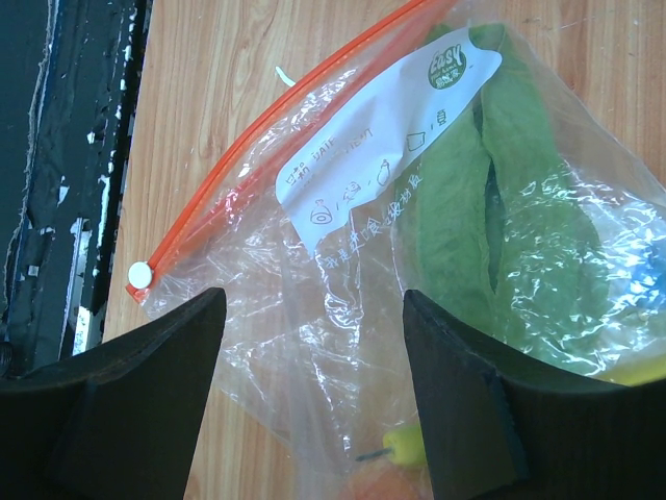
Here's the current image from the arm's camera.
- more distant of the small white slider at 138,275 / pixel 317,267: small white slider at 138,275
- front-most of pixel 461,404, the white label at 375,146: pixel 461,404
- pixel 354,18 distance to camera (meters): 0.245
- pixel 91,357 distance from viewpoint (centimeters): 8.4
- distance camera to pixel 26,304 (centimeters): 27.4
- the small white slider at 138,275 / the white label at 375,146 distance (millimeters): 154
